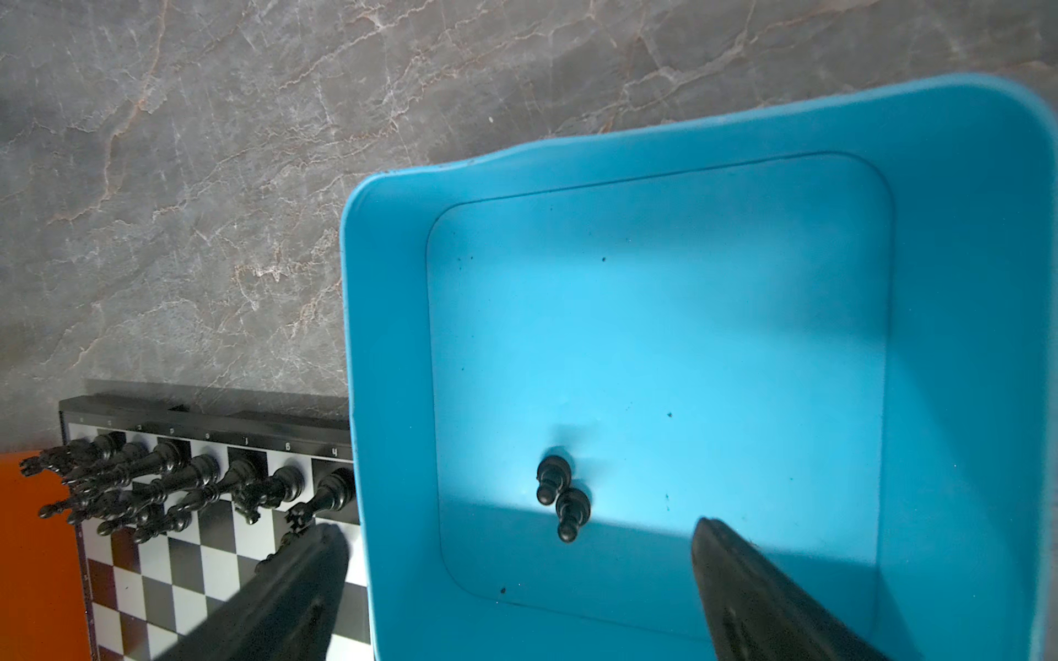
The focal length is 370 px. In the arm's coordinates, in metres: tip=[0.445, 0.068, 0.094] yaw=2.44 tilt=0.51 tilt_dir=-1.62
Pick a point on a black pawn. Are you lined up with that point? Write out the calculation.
Black pawn: pixel (552, 471)
Going straight down, the gripper lands at: (569, 435)
Error right in the image ~ -0.006 m
Error up in the image ~ -0.014 m
Image right, in the arm's axes = (cos(yaw), sin(yaw)) = (cos(2.44), sin(2.44)) = (-0.764, 0.645)
Image up, in the arm's axes = (-sin(yaw), cos(yaw)) = (-0.645, -0.764)
Move = error right * image right + error up * image up = -0.006 * (-0.764, 0.645) + (-0.014) * (-0.645, -0.764) = (0.014, 0.007) m
Goal = tip + move = (0.445, 0.068) + (0.014, 0.007) = (0.459, 0.075) m
Distance to move = sqrt(0.014**2 + 0.007**2) = 0.016 m
Lined up (within 0.02 m)? 0.016 < 0.02, so yes
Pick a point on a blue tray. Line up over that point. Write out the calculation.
Blue tray: pixel (744, 306)
Going straight down, the gripper lands at: (569, 435)
Error right in the image ~ 0.068 m
Error up in the image ~ 0.055 m
Image right, in the arm's axes = (cos(yaw), sin(yaw)) = (cos(2.44), sin(2.44)) = (-0.764, 0.645)
Image up, in the arm's axes = (-sin(yaw), cos(yaw)) = (-0.645, -0.764)
Move = error right * image right + error up * image up = 0.068 * (-0.764, 0.645) + 0.055 * (-0.645, -0.764) = (-0.087, 0.002) m
Goal = tip + move = (0.445, 0.068) + (-0.087, 0.002) = (0.358, 0.070) m
Distance to move = sqrt((-0.087)**2 + 0.002**2) = 0.087 m
Lined up before moving (within 0.02 m)? 0.087 >= 0.02, so no
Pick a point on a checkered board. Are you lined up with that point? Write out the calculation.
Checkered board: pixel (156, 586)
Going straight down, the gripper lands at: (569, 435)
Error right in the image ~ -0.279 m
Error up in the image ~ -0.123 m
Image right, in the arm's axes = (cos(yaw), sin(yaw)) = (cos(2.44), sin(2.44)) = (-0.764, 0.645)
Image up, in the arm's axes = (-sin(yaw), cos(yaw)) = (-0.645, -0.764)
Move = error right * image right + error up * image up = -0.279 * (-0.764, 0.645) + (-0.123) * (-0.645, -0.764) = (0.292, -0.086) m
Goal = tip + move = (0.445, 0.068) + (0.292, -0.086) = (0.737, -0.018) m
Distance to move = sqrt(0.292**2 + (-0.086)**2) = 0.304 m
Lined up (within 0.02 m)? 0.304 >= 0.02, so no
